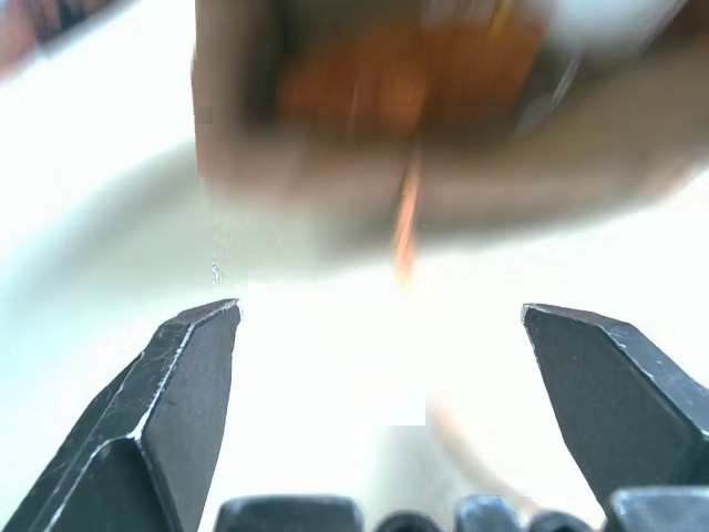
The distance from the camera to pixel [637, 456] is 0.066 meters.
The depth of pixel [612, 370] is 0.071 meters.
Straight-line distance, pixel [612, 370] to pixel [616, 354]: 0.003 meters.
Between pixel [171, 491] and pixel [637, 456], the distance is 0.070 meters.
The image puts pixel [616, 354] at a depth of 0.069 meters.
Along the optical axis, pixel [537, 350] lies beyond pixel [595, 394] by 0.023 meters.
